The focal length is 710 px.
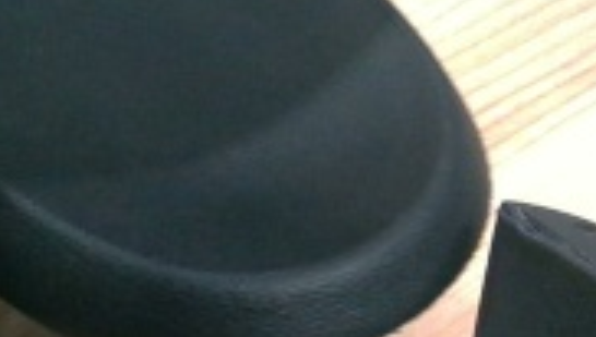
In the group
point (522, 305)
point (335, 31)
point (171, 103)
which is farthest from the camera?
point (335, 31)

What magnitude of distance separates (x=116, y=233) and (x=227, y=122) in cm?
3.1

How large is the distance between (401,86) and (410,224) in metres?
0.028

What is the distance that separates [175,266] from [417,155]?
0.046 metres

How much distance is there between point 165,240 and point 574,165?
0.105 meters

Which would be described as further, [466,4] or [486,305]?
[466,4]

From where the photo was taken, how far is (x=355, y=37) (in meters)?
0.143

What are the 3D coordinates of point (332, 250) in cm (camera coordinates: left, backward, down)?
(-0.5, -11.1, 1.3)

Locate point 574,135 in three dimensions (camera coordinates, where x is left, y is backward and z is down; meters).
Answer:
(-0.062, -0.178, -0.007)

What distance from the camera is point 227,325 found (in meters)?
0.102

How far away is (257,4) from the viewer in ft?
0.458

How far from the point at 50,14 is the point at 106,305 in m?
0.052

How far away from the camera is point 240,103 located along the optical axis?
12.8cm

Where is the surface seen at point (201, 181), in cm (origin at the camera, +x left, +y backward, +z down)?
(1.6, -11.4, 0.2)

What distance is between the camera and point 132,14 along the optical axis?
0.125 m

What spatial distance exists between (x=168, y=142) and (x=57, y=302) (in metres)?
0.034

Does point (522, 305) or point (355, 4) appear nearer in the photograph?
point (522, 305)

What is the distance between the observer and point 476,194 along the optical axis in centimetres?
11.7

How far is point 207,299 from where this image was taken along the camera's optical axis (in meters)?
0.101

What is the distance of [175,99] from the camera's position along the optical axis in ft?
0.373

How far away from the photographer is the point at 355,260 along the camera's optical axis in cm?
11.1

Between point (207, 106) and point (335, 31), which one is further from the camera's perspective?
point (335, 31)

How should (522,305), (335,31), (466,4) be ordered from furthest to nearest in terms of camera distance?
(466,4) → (335,31) → (522,305)
